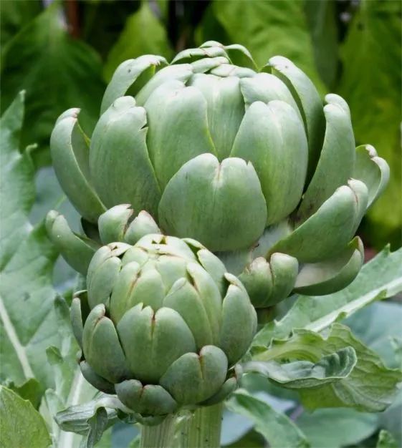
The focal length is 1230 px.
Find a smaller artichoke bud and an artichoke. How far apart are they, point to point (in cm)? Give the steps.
Smaller artichoke bud: at (161, 324), depth ≈ 40.8 cm
Artichoke: at (228, 164), depth ≈ 44.2 cm
Offset in the image plane ≈ 5.9 cm
Depth offset = 44.2 - 40.8 = 3.4 cm
Straight-line distance = sqrt(offset in the image plane^2 + depth offset^2) = sqrt(5.9^2 + 3.4^2) = 6.8 cm
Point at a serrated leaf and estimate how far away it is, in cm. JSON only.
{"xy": [347, 389], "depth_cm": 51.4}
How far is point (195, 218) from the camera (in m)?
0.45
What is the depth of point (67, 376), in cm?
52.7
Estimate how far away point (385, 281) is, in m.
0.57
